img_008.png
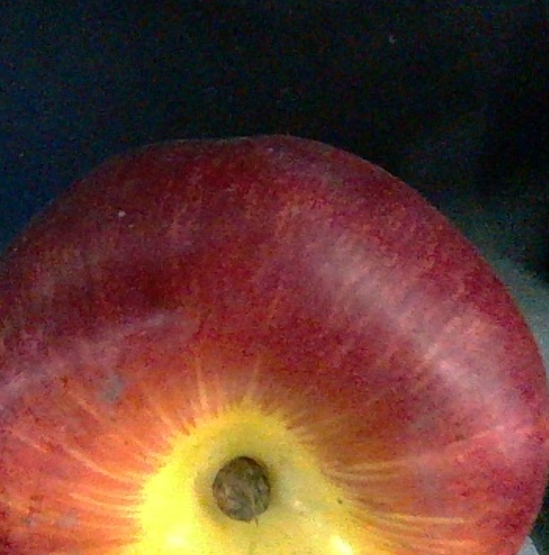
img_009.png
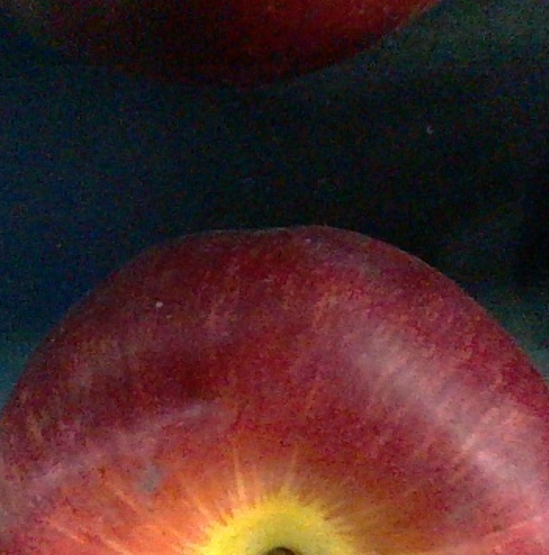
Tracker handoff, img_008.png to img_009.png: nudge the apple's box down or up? Down.
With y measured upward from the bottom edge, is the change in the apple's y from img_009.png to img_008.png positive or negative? Positive.
